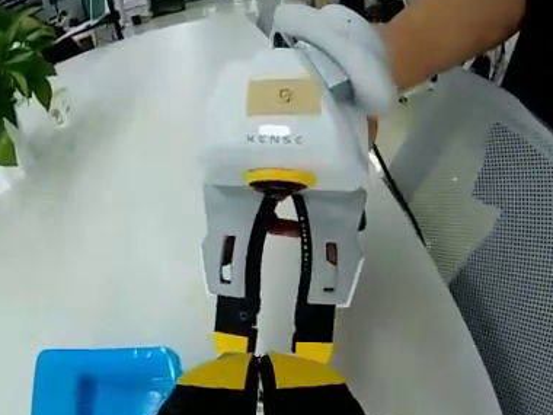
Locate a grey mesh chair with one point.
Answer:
(543, 303)

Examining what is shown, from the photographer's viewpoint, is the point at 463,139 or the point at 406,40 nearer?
the point at 406,40

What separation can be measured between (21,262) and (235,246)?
0.336 m

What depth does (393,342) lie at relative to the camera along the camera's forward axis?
0.726ft

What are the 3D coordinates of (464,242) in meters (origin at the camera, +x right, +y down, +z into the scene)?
(0.199, 0.035, 0.279)

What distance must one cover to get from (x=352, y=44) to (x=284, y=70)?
27 mm

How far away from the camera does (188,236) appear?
315 mm

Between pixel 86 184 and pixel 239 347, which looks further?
pixel 86 184

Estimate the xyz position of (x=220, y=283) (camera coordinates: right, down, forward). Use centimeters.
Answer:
(-3.1, 4.2, 16.6)

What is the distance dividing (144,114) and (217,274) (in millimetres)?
489

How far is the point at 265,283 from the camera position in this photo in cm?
27.1

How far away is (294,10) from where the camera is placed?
10.5 centimetres

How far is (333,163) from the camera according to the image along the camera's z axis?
0.347ft

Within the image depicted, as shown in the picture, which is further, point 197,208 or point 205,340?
point 197,208

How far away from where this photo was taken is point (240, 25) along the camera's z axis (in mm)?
1100

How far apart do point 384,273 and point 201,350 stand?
17.6 cm

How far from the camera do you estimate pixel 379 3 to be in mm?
4165

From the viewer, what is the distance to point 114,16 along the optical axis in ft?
4.448
